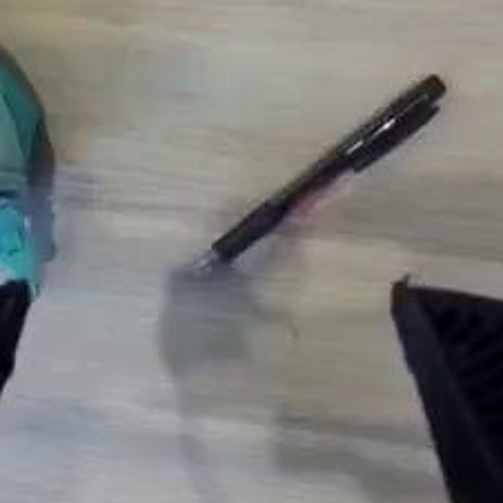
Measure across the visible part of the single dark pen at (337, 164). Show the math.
Physical span ≈ 14.1 cm
Edge pixels: (195, 268), (447, 85)
Apparent span = √((447 - 195)² + (268 - 85)²) = 311 px
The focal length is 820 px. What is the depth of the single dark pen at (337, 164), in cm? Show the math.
Depth = focal length × physical span / apparent span = 820 × 14.1 / 311 = 37.2 cm
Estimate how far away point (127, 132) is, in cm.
39.1
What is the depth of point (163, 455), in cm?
38.7
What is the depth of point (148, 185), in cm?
38.9
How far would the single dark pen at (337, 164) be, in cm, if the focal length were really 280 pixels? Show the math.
Depth = focal length × physical span / apparent span = 280 × 14.1 / 311 = 12.7 cm
